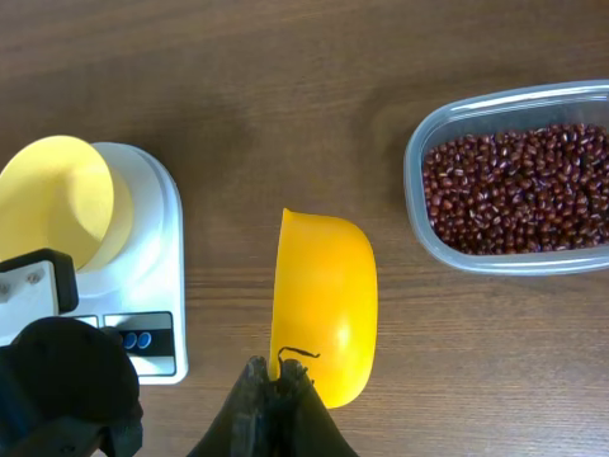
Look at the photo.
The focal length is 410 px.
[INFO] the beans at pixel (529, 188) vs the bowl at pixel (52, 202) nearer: The beans
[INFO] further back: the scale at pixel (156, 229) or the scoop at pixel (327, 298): The scale
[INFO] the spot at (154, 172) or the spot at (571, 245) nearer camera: The spot at (571, 245)
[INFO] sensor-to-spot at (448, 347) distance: 330 millimeters
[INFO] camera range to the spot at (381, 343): 338 millimeters
